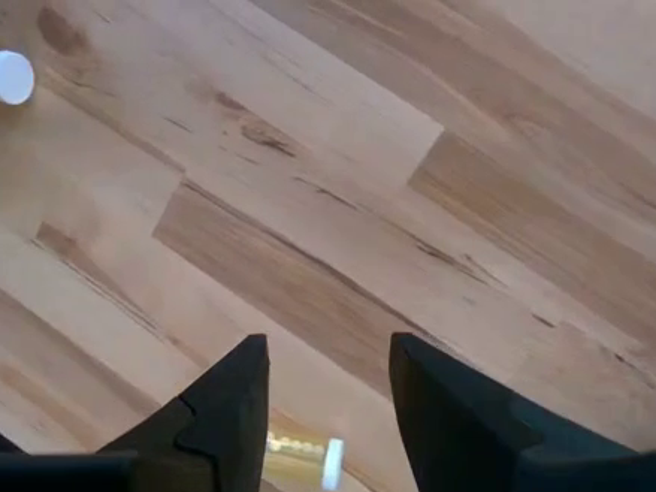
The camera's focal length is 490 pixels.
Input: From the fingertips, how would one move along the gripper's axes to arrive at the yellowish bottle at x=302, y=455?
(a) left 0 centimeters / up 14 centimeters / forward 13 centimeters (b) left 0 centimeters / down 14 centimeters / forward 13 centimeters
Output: b
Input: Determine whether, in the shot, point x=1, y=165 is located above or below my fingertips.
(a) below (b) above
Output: b
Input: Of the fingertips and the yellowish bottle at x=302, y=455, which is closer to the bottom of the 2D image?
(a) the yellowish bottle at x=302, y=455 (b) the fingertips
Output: a
